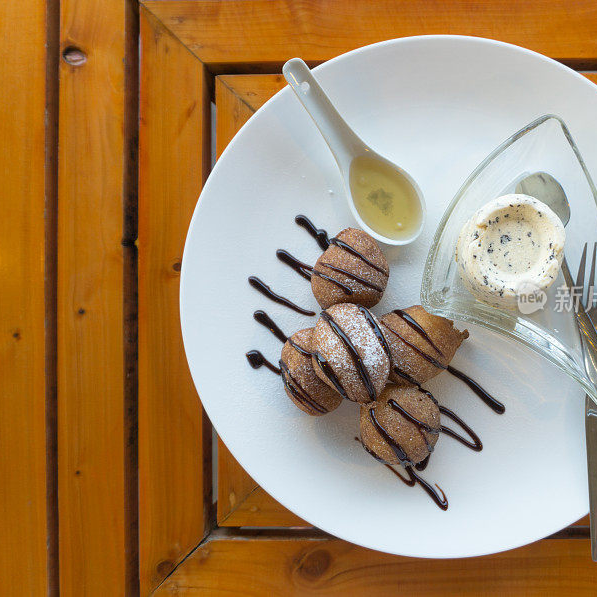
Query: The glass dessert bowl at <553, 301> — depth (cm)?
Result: Around 36.4 cm
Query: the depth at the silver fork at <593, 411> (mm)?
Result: Around 371 mm
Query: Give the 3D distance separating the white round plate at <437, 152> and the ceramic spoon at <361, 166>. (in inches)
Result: Around 1.7 in
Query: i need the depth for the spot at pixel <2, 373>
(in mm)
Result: Around 411 mm
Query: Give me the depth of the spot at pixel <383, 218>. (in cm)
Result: Around 38.2 cm
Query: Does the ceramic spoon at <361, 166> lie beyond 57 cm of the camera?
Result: No
